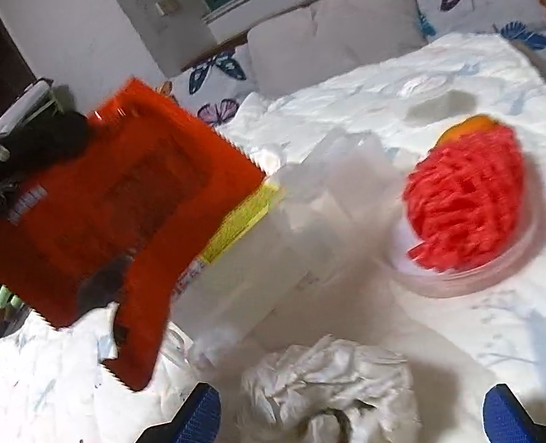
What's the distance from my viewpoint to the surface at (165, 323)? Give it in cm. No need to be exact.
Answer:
15 centimeters
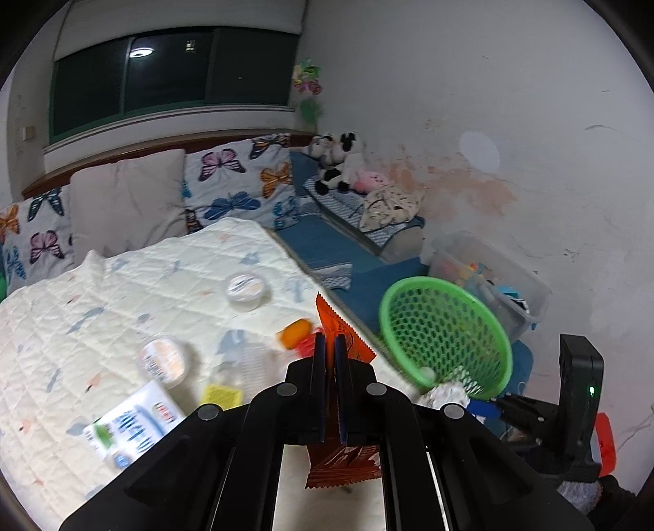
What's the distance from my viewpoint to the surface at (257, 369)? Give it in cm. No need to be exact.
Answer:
23 centimeters
